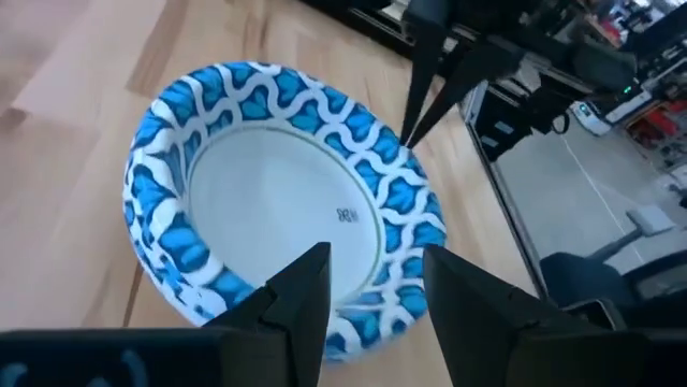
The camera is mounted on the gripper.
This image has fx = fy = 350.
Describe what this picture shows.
A plate with a blue and white patterned rim sits on a wooden table, with dark gripper fingers in front of it, another gripper touching its rim, and a cluttered room behind.

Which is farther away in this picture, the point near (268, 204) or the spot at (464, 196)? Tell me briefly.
The spot at (464, 196) is farther.

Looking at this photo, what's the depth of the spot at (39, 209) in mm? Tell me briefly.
The camera is 173 millimeters from the spot at (39, 209).

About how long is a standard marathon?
A marathon is about 42 kilometres, or 26 miles, long.

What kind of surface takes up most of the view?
A light wooden tabletop

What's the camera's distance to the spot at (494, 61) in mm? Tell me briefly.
I'd say 196 millimeters.

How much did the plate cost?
Can't tell from the photo

